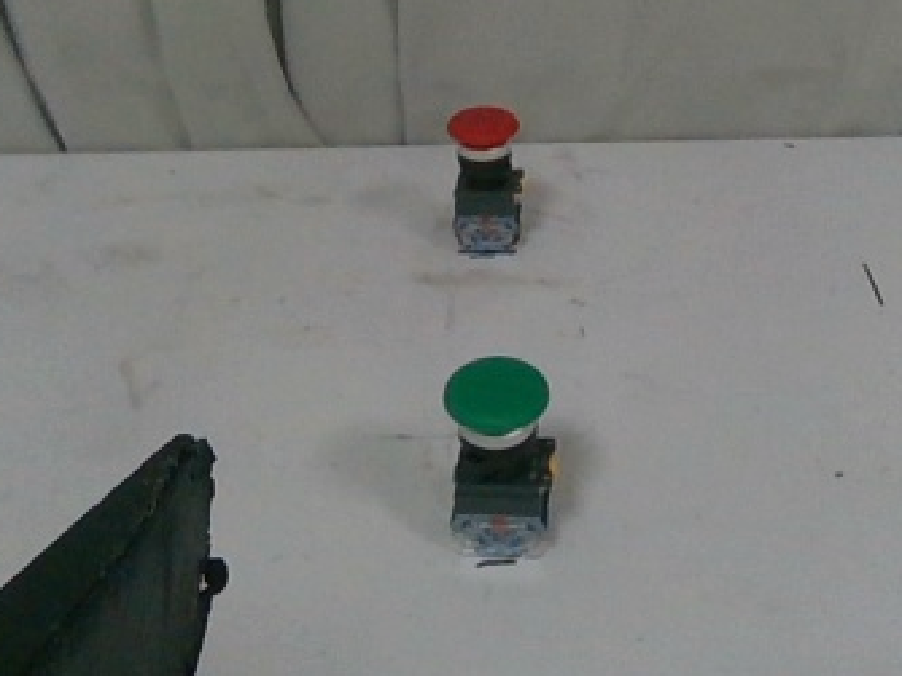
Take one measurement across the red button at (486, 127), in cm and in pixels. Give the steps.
Physical size ≈ 3.7 cm
Opposite edges: (448, 127), (518, 127)
Apparent size = 518 − 448 = 70 px
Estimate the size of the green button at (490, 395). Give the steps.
Physical size ≈ 3.7 cm
Opposite edges: (445, 395), (547, 395)
Apparent size = 547 − 445 = 102 px
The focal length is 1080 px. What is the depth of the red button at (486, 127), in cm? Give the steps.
Depth = focal length × physical size / apparent size = 1080 × 3.7 / 70 = 57.1 cm
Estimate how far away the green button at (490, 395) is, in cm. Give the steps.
Depth = focal length × physical size / apparent size = 1080 × 3.7 / 102 = 39.2 cm
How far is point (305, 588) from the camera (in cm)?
40.9
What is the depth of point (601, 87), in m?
0.680
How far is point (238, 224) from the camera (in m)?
0.637
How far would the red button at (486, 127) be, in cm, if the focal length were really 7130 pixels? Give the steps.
Depth = focal length × physical size / apparent size = 7130 × 3.7 / 70 = 376.9 cm
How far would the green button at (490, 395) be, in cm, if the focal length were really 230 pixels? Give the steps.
Depth = focal length × physical size / apparent size = 230 × 3.7 / 102 = 8.3 cm
